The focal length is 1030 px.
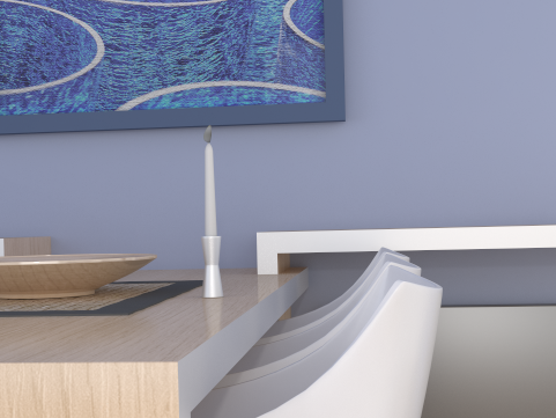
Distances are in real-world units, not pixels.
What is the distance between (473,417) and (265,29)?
142 cm

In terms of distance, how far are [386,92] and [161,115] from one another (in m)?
0.75

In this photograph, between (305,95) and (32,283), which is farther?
(305,95)

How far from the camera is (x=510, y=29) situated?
11.1 feet

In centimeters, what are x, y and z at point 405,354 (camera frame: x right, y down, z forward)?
(16, 18, 127)

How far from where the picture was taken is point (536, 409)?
3.27 metres

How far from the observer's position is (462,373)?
3.29 metres

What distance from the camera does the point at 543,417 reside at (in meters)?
3.27

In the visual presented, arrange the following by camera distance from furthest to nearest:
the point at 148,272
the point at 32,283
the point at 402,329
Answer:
the point at 148,272 > the point at 32,283 > the point at 402,329

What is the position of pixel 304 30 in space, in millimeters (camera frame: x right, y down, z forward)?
(85, -578, 3362)

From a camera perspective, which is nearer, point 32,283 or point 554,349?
point 32,283

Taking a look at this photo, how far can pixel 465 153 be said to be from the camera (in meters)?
3.38

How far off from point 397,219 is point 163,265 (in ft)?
2.62

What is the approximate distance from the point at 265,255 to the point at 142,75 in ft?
2.73

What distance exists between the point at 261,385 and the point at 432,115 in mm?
1885

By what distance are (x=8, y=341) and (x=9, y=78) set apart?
228 cm

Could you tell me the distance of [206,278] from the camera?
6.75 feet

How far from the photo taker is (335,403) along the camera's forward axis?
1233 millimetres

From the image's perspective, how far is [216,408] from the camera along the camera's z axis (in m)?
1.69

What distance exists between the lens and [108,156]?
3.48 m

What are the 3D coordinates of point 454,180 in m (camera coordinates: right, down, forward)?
(0.57, -0.09, 3.38)

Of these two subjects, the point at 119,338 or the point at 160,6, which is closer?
the point at 119,338

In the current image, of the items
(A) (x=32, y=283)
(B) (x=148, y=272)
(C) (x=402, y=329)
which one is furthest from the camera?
(B) (x=148, y=272)
